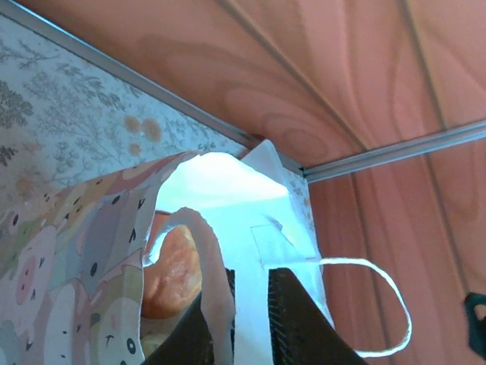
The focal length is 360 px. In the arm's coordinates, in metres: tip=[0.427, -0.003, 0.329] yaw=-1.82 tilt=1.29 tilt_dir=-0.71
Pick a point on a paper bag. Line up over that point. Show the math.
Paper bag: pixel (46, 264)
Where the gripper would land: left of the image
Error right in the image ≈ 0.017 m
Error up in the image ≈ 0.034 m
Image right, in the arm's axes = (cos(yaw), sin(yaw)) = (cos(-1.82), sin(-1.82)) = (-0.247, -0.969)
Image up, in the arm's axes = (-sin(yaw), cos(yaw)) = (0.969, -0.247)
Move = error right × image right + error up × image up = 0.017 × (-0.247, -0.969) + 0.034 × (0.969, -0.247) = (0.029, -0.025) m
Goal = tip + move = (0.427, -0.003) + (0.029, -0.025) = (0.456, -0.028) m
Length of the move = √(0.029² + (-0.025)²) = 0.038 m
Already lined up (within 0.02 m)? 0.038 ≥ 0.02, so no
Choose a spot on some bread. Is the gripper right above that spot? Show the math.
Bread: pixel (171, 273)
Where the gripper would land: left of the image
Error right in the image ≈ 0.126 m
Error up in the image ≈ 0.058 m
Image right, in the arm's axes = (cos(yaw), sin(yaw)) = (cos(-1.82), sin(-1.82)) = (-0.247, -0.969)
Image up, in the arm's axes = (-sin(yaw), cos(yaw)) = (0.969, -0.247)
Move = error right × image right + error up × image up = 0.126 × (-0.247, -0.969) + 0.058 × (0.969, -0.247) = (0.025, -0.136) m
Goal = tip + move = (0.427, -0.003) + (0.025, -0.136) = (0.452, -0.139) m
Length of the move = √(0.025² + (-0.136)²) = 0.138 m
Lined up (within 0.02 m)? 0.138 ≥ 0.02, so no
